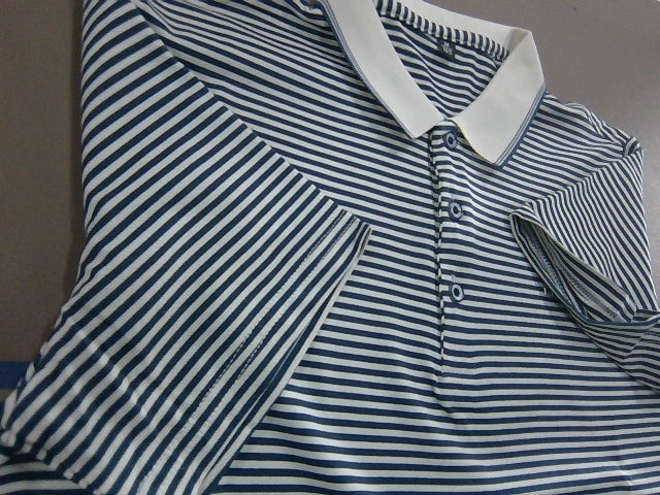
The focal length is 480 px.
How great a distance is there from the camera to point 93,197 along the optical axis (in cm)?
19.9

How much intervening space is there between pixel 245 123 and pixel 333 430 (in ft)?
0.521

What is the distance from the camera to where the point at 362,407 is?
236mm

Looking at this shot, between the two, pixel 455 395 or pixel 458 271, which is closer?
pixel 455 395

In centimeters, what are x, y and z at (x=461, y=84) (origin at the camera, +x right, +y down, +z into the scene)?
(9.1, -11.6, 33.5)

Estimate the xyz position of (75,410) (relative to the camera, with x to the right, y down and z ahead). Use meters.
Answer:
(-0.094, 0.059, 0.176)

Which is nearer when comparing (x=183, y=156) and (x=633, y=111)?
(x=183, y=156)

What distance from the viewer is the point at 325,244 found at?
249mm

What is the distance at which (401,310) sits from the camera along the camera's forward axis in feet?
0.861

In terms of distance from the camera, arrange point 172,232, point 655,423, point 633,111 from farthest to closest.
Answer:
1. point 633,111
2. point 655,423
3. point 172,232

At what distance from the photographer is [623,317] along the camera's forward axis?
0.337 metres

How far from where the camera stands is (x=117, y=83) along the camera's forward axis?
21.2 centimetres

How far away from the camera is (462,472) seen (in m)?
0.251

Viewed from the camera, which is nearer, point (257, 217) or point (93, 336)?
point (93, 336)

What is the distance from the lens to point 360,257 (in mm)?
258

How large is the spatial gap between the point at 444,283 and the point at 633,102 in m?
0.322

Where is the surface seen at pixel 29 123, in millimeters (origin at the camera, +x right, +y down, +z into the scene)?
(-127, -54, 202)

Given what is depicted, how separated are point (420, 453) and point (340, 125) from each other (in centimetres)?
18.2

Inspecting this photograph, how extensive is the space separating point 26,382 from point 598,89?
1.550 ft

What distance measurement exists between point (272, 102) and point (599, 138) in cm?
28.9

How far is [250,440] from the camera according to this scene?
208 mm

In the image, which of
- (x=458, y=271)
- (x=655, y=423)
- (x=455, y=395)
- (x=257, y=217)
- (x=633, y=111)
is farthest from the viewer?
(x=633, y=111)

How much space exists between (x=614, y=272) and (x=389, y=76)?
224 millimetres
